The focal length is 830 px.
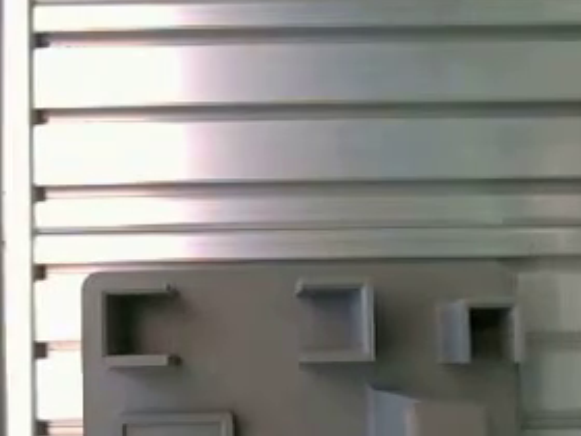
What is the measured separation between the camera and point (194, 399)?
39.8 cm

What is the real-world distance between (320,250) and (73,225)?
0.126m

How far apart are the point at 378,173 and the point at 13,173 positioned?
0.611 feet

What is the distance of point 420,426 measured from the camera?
0.266 m

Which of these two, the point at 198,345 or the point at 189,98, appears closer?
the point at 198,345

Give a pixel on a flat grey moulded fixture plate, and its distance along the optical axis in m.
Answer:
[270, 430], 0.398 m

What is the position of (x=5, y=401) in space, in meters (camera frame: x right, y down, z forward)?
(-0.146, 0.094, 0.406)

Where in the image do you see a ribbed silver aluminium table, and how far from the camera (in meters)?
[312,75], 0.435 meters

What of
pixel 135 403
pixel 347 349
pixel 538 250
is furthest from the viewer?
pixel 538 250

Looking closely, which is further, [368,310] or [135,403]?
[135,403]

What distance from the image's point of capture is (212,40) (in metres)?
0.437

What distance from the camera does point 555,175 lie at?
1.419ft

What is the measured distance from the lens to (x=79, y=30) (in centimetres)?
43.5

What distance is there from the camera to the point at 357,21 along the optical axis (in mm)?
441

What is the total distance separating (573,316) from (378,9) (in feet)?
0.609

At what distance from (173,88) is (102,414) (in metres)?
0.169

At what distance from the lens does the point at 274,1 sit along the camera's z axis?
0.441m

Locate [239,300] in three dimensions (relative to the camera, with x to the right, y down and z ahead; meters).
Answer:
(-0.026, 0.041, 0.409)

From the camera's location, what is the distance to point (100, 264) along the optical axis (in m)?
0.417
